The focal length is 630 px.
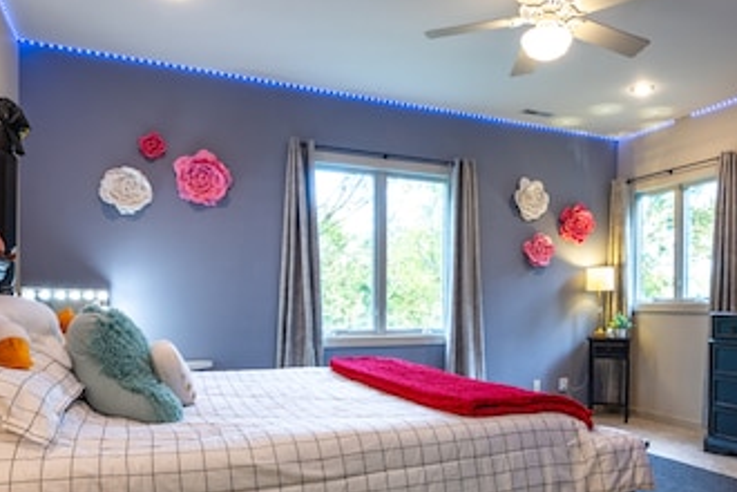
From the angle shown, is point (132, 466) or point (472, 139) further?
point (472, 139)

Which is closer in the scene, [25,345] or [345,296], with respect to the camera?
[25,345]

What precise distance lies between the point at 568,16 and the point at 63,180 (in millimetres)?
3263

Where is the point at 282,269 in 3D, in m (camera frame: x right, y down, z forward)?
(-0.61, 0.19, 4.77)

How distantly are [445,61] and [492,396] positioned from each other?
9.29ft

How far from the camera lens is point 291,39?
161 inches

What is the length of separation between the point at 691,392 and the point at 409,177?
301cm

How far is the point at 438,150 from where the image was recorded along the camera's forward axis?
5.43 m

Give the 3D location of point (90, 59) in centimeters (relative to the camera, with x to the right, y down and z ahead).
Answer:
(-179, -119, 446)

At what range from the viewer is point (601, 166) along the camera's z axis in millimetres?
6061

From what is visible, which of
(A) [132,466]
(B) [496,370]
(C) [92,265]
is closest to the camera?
(A) [132,466]

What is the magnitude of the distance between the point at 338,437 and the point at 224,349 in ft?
9.99

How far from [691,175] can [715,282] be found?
103 centimetres

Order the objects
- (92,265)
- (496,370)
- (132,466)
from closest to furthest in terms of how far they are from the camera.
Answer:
(132,466) < (92,265) < (496,370)

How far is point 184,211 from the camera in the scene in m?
4.61

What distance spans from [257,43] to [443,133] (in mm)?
1876

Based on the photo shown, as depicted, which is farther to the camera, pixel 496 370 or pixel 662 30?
pixel 496 370

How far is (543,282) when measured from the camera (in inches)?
226

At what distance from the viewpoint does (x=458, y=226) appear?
5.35 meters

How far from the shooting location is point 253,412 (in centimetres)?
223

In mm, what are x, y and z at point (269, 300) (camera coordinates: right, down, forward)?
(-717, 425, 4775)

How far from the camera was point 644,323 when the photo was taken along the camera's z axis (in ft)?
18.5

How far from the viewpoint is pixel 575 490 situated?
194 cm
